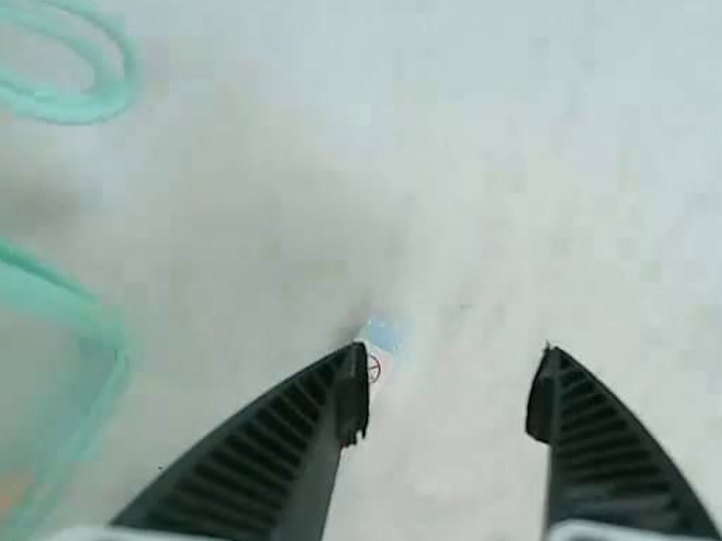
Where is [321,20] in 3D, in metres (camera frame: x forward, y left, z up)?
(0.265, 0.017, 0.105)

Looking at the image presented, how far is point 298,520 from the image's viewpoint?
9.6 centimetres

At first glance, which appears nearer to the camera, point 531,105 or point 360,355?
point 360,355

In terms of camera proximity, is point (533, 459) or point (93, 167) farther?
point (93, 167)

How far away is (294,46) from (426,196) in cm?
8.7

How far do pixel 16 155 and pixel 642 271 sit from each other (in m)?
0.251

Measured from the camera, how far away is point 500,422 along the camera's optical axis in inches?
8.35

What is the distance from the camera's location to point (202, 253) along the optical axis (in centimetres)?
24.6

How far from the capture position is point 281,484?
0.312 ft

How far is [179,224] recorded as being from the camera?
25.0 centimetres

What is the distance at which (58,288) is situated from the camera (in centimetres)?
25.3

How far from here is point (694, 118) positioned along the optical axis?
0.746 ft

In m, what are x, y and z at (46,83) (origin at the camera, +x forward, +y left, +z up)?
(0.278, 0.133, 0.080)

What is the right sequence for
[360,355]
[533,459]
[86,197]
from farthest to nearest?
[86,197] > [533,459] > [360,355]

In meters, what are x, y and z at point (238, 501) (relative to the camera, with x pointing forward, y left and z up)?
(0.091, 0.017, -0.032)

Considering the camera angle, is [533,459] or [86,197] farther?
[86,197]

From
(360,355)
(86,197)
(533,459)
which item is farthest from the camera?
(86,197)

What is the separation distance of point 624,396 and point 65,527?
0.198 meters

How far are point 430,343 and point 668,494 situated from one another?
13.7 cm

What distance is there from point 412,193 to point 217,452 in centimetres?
15.5

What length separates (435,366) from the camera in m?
0.220

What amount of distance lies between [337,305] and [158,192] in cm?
8.7

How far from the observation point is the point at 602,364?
0.211 m
